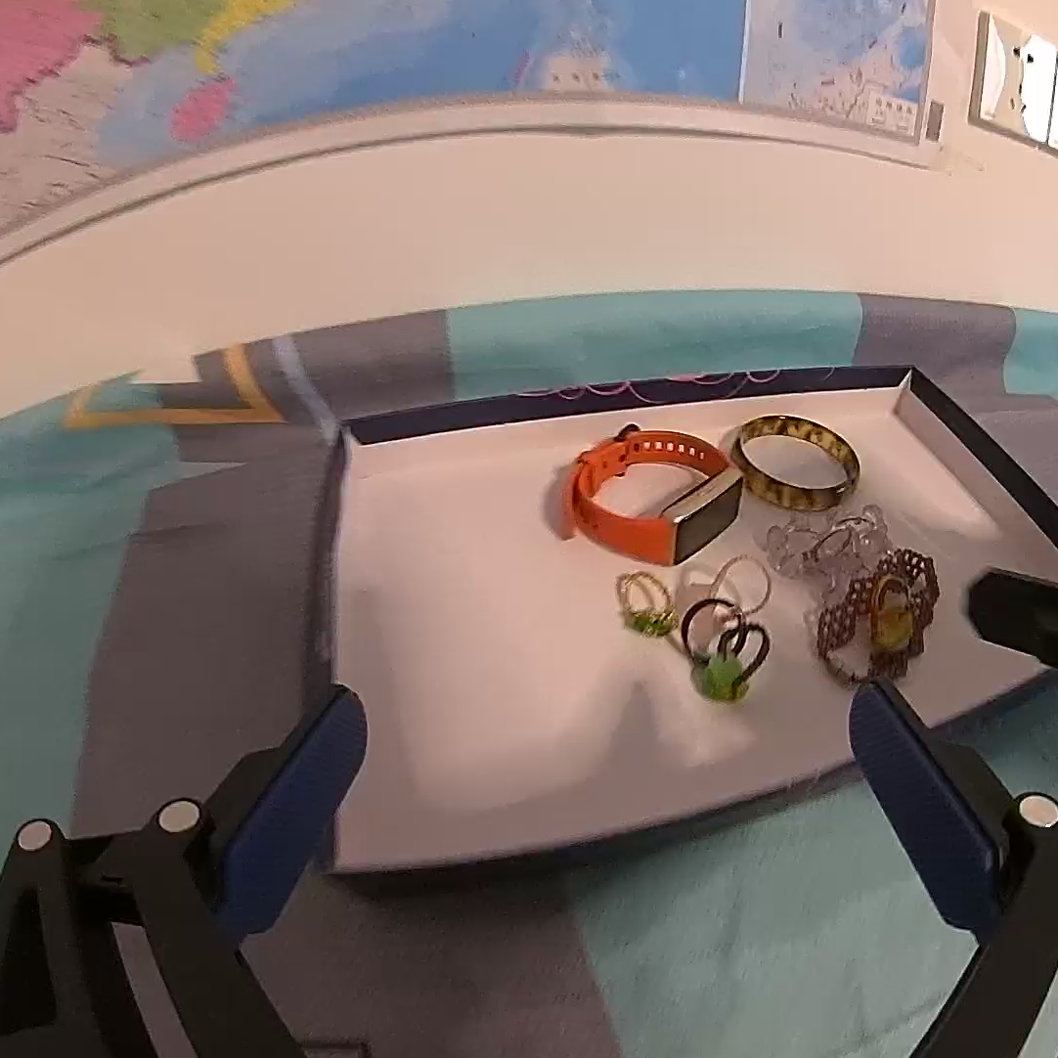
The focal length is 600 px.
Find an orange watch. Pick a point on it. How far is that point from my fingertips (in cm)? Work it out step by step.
Where the fingertips would meet: pixel (603, 673), depth ≈ 13.1 cm
Orange watch: pixel (663, 541), depth ≈ 21.4 cm
Ahead = object depth - fingertip depth = 21.4 - 13.1 = 8.3 cm
Right of the fingertips ≈ 2.1 cm
Down from the fingertips ≈ -2.6 cm
Straight-line distance = sqrt(ahead^2 + right^2 + down^2) = sqrt(8.3^2 + 2.1^2 + (-2.6)^2) = 8.9 cm
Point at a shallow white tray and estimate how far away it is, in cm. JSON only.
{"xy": [522, 722], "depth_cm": 17.5}
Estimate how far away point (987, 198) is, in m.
0.326
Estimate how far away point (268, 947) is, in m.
0.113
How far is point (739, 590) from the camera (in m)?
0.216
